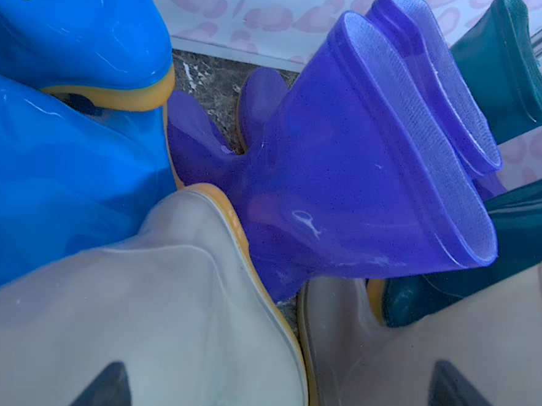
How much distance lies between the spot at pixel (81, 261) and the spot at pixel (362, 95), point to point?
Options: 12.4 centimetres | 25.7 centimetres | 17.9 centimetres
17.9 centimetres
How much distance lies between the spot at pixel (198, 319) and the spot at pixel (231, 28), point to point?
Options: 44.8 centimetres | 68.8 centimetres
44.8 centimetres
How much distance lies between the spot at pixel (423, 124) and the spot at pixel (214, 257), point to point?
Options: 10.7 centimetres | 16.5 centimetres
16.5 centimetres
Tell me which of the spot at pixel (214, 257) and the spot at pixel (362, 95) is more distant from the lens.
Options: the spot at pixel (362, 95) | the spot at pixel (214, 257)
the spot at pixel (214, 257)
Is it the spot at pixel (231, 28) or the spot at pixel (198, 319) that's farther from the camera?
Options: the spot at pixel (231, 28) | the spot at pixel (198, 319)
the spot at pixel (231, 28)
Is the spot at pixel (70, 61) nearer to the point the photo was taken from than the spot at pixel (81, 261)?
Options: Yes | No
No
